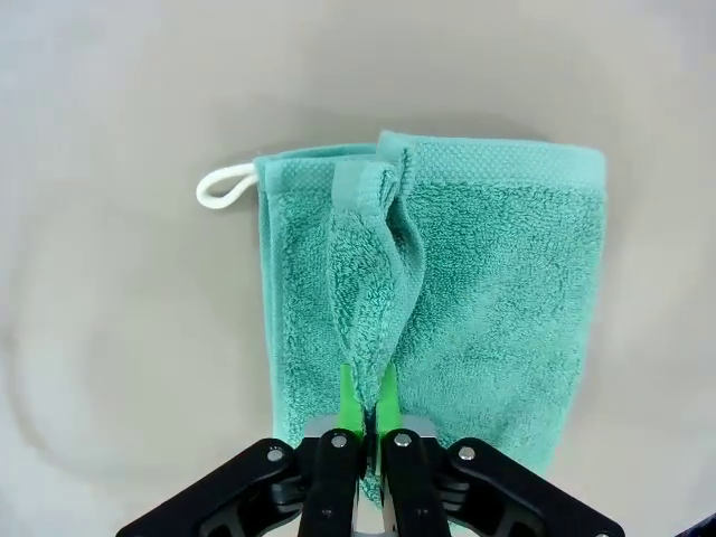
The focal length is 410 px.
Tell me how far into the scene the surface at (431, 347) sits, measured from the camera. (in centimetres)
16.6 centimetres
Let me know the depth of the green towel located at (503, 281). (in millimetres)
159 millimetres
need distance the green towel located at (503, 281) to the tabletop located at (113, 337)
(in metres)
0.212 metres
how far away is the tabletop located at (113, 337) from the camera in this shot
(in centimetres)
20.7 centimetres
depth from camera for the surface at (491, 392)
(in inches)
6.8 inches
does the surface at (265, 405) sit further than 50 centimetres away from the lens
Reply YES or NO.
NO
